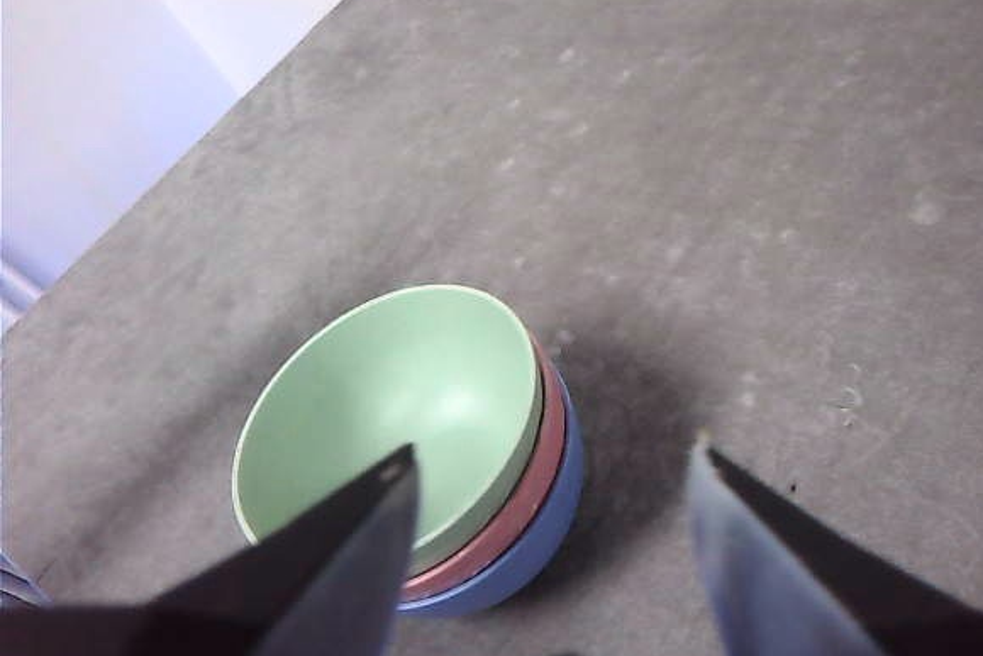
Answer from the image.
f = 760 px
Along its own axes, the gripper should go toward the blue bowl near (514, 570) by 2 centimetres left and 16 centimetres down.
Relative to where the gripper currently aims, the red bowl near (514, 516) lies 2 centimetres left and 12 centimetres down.
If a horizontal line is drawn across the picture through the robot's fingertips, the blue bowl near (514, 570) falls below it.
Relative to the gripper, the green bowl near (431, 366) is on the left.
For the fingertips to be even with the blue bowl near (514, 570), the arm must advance 16 centimetres.
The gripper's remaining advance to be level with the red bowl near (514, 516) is 15 centimetres.
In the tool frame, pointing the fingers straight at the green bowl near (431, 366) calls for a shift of 7 centimetres left and 11 centimetres down.
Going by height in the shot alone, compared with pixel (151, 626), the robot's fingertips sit higher.
